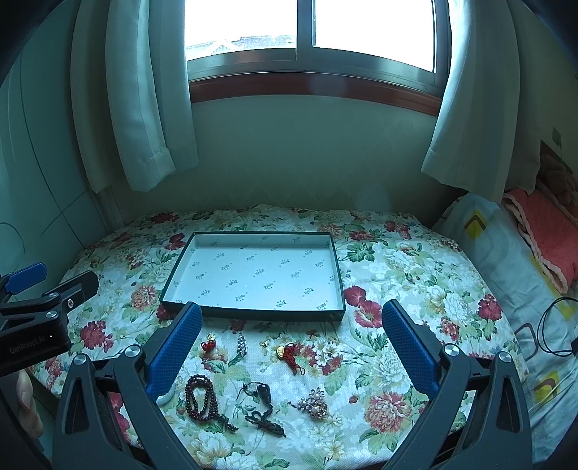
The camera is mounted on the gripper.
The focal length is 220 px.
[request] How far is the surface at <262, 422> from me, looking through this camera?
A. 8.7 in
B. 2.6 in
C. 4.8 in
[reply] A
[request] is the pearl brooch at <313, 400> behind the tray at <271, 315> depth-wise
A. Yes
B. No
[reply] B
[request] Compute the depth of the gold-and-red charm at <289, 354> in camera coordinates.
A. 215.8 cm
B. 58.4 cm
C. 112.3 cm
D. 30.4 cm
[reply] D
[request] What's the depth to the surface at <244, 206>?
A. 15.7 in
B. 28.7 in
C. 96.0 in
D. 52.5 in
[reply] B
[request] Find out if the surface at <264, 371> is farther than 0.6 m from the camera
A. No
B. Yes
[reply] A
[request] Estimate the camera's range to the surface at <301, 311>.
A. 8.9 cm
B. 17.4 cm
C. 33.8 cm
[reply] C
